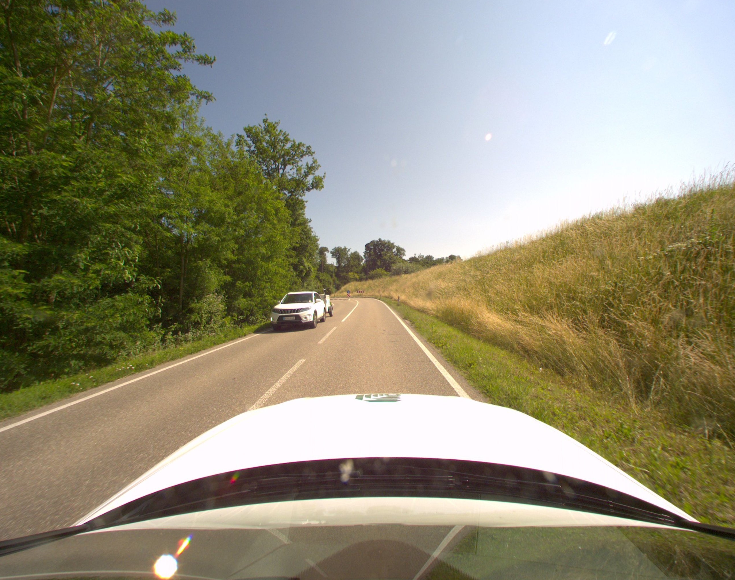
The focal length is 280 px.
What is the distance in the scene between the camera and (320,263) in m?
45.6

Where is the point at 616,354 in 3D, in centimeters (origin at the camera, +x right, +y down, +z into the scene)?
(454, 117, 498)

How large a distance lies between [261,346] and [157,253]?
8098 millimetres

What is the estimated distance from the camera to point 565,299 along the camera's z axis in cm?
739

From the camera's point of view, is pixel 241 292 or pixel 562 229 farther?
pixel 241 292

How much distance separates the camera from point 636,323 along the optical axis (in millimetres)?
4982

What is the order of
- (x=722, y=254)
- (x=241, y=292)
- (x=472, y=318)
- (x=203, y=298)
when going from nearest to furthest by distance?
(x=722, y=254) → (x=472, y=318) → (x=203, y=298) → (x=241, y=292)

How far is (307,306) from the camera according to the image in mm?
12086

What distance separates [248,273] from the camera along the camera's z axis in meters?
18.0

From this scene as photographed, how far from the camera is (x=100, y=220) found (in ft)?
22.7

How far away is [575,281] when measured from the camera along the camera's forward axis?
291 inches

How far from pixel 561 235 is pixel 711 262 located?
29.6ft

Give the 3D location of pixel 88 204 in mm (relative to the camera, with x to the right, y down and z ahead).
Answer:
(-6092, -1856, 6242)

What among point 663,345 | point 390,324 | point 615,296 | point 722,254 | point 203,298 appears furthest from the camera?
point 203,298

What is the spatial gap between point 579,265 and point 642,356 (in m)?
4.93

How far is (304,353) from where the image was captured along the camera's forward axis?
22.4ft

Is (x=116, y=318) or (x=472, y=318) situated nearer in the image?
(x=116, y=318)

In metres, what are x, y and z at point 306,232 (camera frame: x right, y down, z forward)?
(-7.03, -6.53, 32.44)

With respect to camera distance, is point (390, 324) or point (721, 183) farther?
point (390, 324)

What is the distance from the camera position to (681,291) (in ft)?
16.5

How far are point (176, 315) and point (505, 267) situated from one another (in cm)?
1639

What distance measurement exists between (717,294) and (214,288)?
15844 millimetres

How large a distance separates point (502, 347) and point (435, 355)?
6.47 ft
